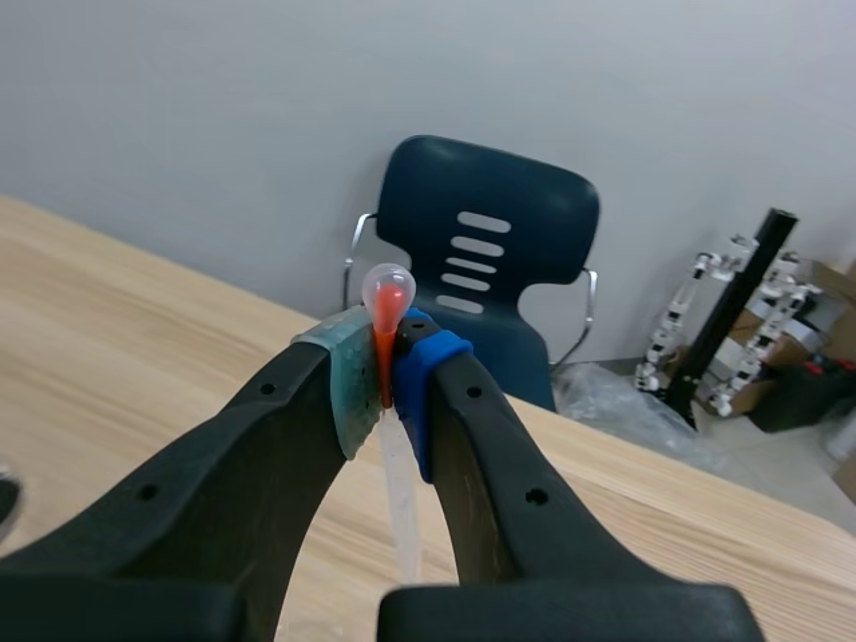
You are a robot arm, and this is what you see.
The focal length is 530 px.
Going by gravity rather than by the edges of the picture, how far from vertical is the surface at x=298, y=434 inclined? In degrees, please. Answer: around 15°
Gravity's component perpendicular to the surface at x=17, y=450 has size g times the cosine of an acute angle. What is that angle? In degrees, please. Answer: around 0°
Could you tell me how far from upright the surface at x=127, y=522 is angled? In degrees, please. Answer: around 74°
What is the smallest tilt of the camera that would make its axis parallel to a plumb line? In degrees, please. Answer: around 58°
